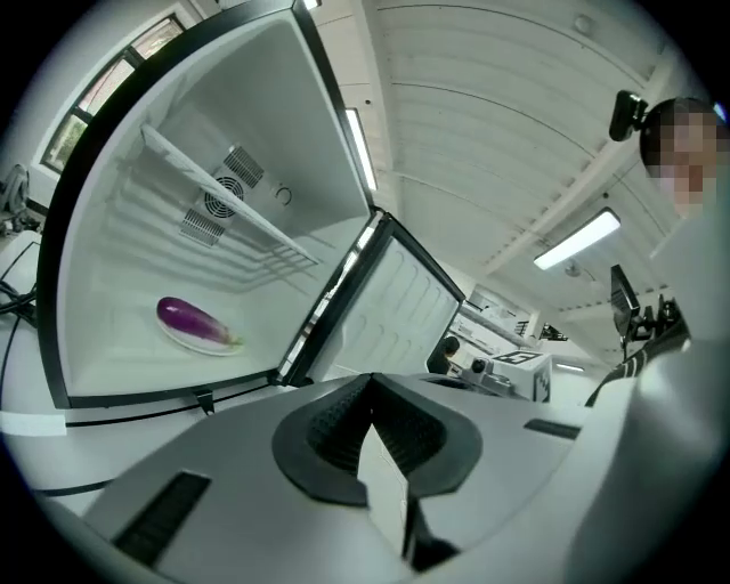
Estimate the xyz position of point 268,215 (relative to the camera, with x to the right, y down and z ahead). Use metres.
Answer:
(-0.247, -0.193, 0.381)

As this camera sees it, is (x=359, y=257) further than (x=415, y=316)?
No

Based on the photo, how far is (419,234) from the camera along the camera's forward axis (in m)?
3.67

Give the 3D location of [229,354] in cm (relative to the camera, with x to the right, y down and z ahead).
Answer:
(-26.7, 12.3, 27.4)

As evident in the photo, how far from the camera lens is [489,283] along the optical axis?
340.3cm

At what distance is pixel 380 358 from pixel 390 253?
28.2 centimetres

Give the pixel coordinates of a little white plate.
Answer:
[192,343]

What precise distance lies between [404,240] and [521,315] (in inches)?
159.19

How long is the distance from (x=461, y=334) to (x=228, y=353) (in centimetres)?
334.7

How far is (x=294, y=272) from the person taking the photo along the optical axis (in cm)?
39.7

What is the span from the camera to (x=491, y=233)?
2.31 metres

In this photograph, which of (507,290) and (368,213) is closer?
(368,213)

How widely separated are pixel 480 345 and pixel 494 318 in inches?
24.59

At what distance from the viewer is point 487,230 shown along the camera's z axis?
2322mm

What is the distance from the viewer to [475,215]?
2206 millimetres

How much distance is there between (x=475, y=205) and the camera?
6.739ft

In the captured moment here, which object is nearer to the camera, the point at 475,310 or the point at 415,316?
the point at 415,316

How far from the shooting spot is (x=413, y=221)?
132.62 inches
